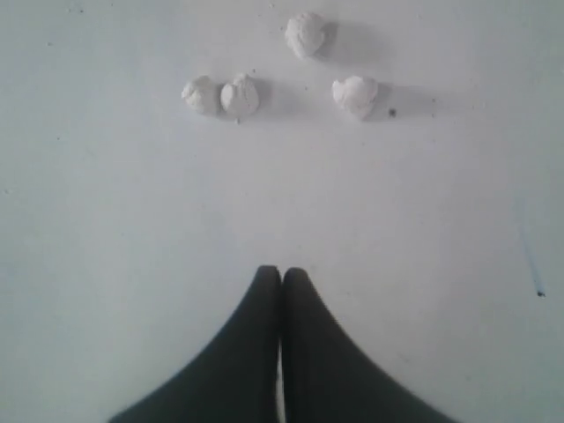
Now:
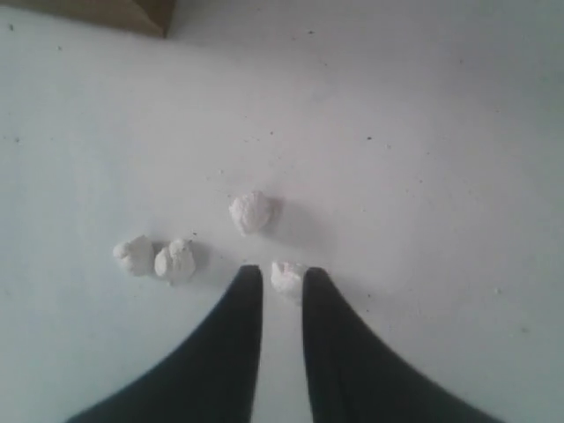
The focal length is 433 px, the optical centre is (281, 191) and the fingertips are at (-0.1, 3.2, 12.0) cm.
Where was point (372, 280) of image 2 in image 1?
[434, 84]
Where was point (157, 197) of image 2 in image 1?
[213, 39]
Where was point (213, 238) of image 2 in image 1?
[272, 72]
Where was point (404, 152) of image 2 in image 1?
out of view
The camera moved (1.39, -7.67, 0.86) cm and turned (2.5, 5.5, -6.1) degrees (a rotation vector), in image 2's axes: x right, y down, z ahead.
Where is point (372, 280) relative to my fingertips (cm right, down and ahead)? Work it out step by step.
Match in image 1: (434, 84)
Lens distortion: small
With the camera's turn undone = (434, 84) rotated by (-2.5, -5.5, 6.1) degrees = (397, 121)
Shift in y = 121 − 280 = -159 px
Pixels from centre = 121 − 191 = -70 px
Depth = (focal length × move down − pixels from centre × move ahead) ÷ shift = (433 × (-7.67) − (-70) × 0.86) ÷ (-159) = (-3321.11 − (-60.2)) ÷ (-159) = -3260.91 ÷ (-159) = 20.5 cm
Right of the camera = (x − centre x) × depth ÷ focal length = (372 − 281) × 20.5 ÷ 433 = 4.3 cm
Down from the camera = (y − centre y) × depth ÷ focal length = (280 − 191) × 20.5 ÷ 433 = 4.2 cm
Offset = (right, down, depth) − fingertips = (4.3, 4.2, 20.5) − (-0.1, 3.2, 12.0) = (4.4, 1.0, 8.5) cm
If I closed now, would that point be between the fingertips? no
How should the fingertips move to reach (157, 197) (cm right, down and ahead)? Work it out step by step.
Match in image 1: (213, 39)
Lens distortion: small
With the camera's turn undone = (213, 39) rotated by (-2.5, -5.5, 6.1) degrees = (187, 49)
Shift in y = 49 − 197 = -148 px
Pixels from centre = 49 − 191 = -142 px
Depth = (focal length × move down − pixels from centre × move ahead) ÷ shift = (433 × (-7.67) − (-142) × 0.86) ÷ (-148) = (-3321.11 − (-122.12)) ÷ (-148) = -3198.99 ÷ (-148) = 21.6 cm
Right of the camera = (x − centre x) × depth ÷ focal length = (157 − 281) × 21.6 ÷ 433 = -6.2 cm
Down from the camera = (y − centre y) × depth ÷ focal length = (197 − 191) × 21.6 ÷ 433 = 0.3 cm
Offset = (right, down, depth) − fingertips = (-6.2, 0.3, 21.6) − (-0.1, 3.2, 12.0) = (-6.1, -2.9, 9.6) cm
If I closed now, would that point be between the fingertips? no
